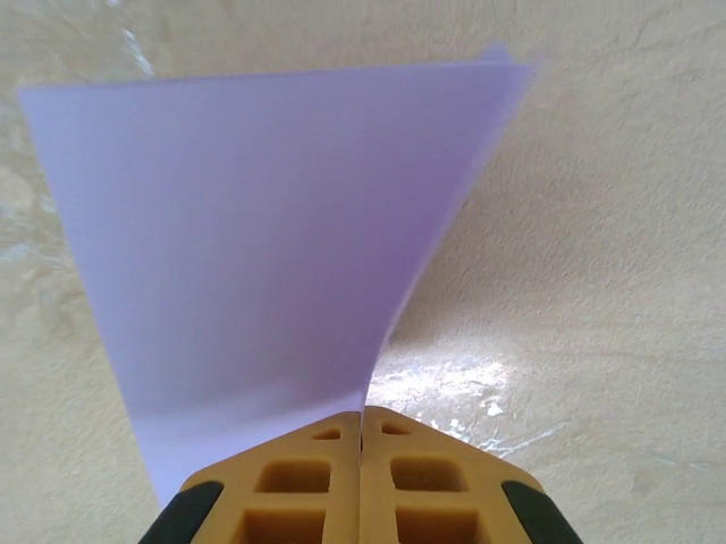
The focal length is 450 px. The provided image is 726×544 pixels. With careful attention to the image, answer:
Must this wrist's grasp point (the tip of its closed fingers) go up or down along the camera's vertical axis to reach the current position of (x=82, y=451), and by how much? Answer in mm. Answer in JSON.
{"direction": "down", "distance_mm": 19}

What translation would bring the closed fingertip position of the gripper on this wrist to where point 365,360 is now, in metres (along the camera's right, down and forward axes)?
(0.001, -0.010, 0.023)

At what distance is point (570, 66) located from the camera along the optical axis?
0.095m

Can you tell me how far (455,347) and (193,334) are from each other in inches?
2.67

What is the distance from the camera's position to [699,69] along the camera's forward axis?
0.094 m

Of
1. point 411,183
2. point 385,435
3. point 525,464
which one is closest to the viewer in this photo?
point 385,435

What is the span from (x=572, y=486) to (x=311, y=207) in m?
0.106

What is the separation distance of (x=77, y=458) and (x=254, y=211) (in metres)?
0.093

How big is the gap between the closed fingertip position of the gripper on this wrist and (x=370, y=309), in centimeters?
3.0

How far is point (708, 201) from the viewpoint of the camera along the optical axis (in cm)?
10.2

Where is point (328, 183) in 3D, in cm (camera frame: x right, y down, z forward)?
(-0.7, -2.0, 10.3)

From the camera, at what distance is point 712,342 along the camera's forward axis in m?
0.111

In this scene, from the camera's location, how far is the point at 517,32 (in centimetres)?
9.4

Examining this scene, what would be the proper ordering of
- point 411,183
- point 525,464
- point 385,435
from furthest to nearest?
point 525,464 > point 411,183 > point 385,435

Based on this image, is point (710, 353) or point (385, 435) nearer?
point (385, 435)

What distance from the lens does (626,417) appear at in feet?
0.387

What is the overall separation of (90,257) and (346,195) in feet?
0.219

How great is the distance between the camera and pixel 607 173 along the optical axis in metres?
0.101

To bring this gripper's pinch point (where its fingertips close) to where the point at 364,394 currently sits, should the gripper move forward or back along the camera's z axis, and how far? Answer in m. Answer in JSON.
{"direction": "forward", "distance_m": 0.026}

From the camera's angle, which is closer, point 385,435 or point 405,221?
point 385,435

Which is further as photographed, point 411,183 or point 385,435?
point 411,183

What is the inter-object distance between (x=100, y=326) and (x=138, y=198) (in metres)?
0.037

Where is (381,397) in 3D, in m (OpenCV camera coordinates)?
(0.006, 0.034, 0.119)

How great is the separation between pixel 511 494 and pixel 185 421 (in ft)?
0.312

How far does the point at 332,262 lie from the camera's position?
4.27 inches

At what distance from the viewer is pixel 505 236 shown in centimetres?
10.6

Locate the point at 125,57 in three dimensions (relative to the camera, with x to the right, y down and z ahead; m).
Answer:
(-0.052, -0.047, 0.098)
